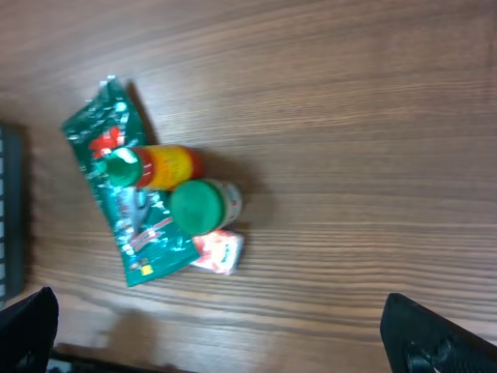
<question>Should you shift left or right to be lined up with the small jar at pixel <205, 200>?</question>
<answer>It's left for the small jar at pixel <205, 200>.</answer>
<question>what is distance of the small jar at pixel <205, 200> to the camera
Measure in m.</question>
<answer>The depth is 0.386 metres.</answer>
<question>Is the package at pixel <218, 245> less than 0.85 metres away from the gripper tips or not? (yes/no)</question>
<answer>Yes.</answer>
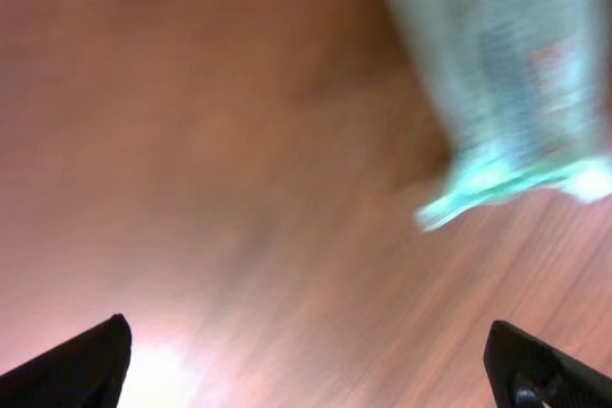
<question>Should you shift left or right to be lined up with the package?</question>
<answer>It's right for the package.</answer>
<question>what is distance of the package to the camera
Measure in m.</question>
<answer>The depth is 0.163 metres.</answer>
